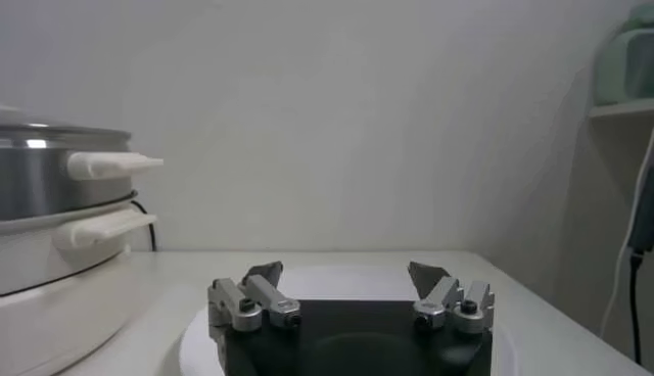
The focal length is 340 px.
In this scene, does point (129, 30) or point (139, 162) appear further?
point (129, 30)

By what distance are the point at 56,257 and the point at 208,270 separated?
0.289m

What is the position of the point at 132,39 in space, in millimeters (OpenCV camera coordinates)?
(-367, -277, 613)

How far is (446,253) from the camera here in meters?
0.659

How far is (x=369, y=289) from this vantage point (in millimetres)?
482

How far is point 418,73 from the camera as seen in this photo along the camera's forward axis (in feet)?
2.084

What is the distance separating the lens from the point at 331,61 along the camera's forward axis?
627 millimetres

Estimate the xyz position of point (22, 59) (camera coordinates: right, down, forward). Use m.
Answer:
(-0.570, -0.240, 0.616)

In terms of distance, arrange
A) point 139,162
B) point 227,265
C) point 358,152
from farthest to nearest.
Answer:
point 358,152 > point 227,265 > point 139,162

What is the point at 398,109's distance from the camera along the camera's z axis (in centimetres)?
64.3

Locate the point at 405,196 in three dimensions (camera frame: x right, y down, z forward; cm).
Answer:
(14.8, 1.4, 66.7)

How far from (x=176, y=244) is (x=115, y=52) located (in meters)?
0.378

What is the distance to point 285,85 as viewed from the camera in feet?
2.066

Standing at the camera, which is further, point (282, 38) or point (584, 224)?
point (584, 224)

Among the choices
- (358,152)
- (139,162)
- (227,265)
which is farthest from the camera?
(358,152)

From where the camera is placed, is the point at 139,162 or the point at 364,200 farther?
the point at 364,200

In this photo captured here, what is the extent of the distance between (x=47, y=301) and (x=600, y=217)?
0.906 meters

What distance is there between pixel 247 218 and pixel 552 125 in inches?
24.97

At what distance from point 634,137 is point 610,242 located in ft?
0.728

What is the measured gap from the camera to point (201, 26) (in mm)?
613

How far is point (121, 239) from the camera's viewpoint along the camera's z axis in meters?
0.371

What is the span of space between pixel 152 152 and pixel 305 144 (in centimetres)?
29.3

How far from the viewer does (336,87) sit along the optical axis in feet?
2.078
